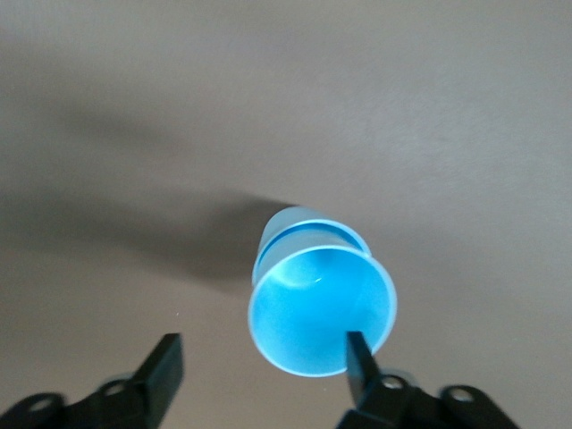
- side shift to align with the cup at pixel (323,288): 3.9 cm right
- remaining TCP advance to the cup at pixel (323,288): 10.5 cm
